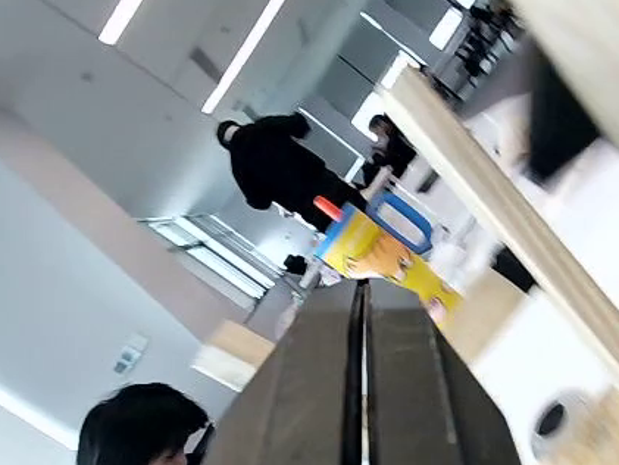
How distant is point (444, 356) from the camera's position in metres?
0.064

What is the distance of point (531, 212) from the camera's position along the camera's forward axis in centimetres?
16.3

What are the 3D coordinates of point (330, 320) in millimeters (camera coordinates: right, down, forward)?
(4, 15, 75)

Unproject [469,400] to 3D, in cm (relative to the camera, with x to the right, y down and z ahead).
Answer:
(2.2, 2.3, 5.9)

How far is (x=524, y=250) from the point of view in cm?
16.5

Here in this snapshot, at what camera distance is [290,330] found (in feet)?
0.241

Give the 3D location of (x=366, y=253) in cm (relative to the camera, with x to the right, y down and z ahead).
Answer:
(7.1, 2.7, 54.0)

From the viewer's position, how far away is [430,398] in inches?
2.29

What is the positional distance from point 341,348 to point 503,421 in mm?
25

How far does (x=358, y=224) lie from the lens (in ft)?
1.753

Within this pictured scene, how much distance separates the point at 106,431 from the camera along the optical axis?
3.029 ft

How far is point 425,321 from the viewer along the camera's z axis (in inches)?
2.79

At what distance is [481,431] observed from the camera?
0.055 metres
